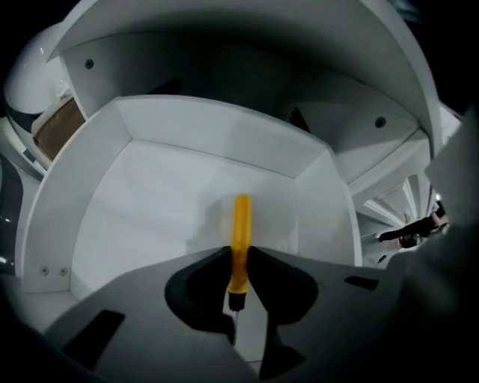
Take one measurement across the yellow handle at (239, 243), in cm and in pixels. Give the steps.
True span ≈ 1.8 cm
Opposite edges: (231, 243), (250, 244)
Span in the image = √((250 - 231)² + (244 - 243)²) = 19 px
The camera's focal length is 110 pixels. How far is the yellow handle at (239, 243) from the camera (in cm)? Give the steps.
Distance = focal length · true span / span in the image = 110 · 1.8 / 19 = 10.4 cm
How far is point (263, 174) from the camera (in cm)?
16.8
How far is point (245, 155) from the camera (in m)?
0.154
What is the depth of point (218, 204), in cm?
13.8
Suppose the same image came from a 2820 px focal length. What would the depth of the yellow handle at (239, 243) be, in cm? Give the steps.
Distance = focal length · true span / span in the image = 2820 · 1.8 / 19 = 267.2 cm
